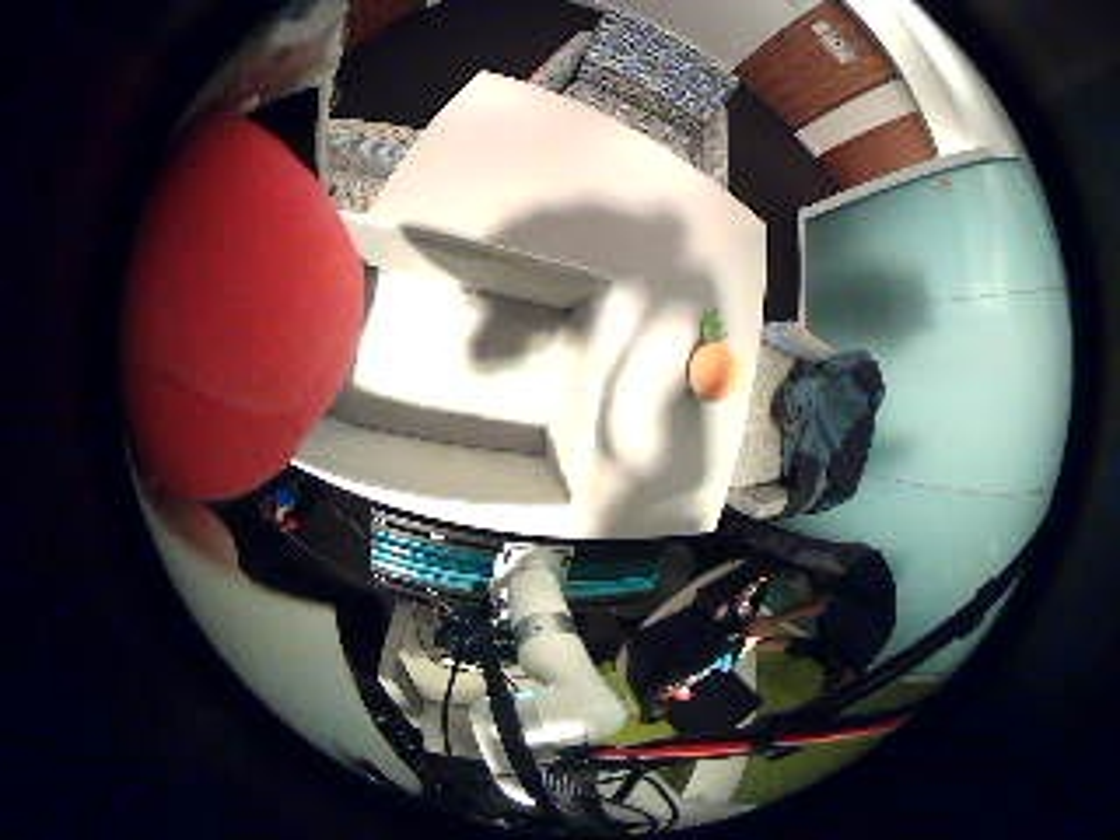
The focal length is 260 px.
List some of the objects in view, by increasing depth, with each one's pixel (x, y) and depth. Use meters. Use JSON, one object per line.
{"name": "white open box", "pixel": [463, 344], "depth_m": 0.329}
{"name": "orange fruit", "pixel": [712, 369], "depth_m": 0.426}

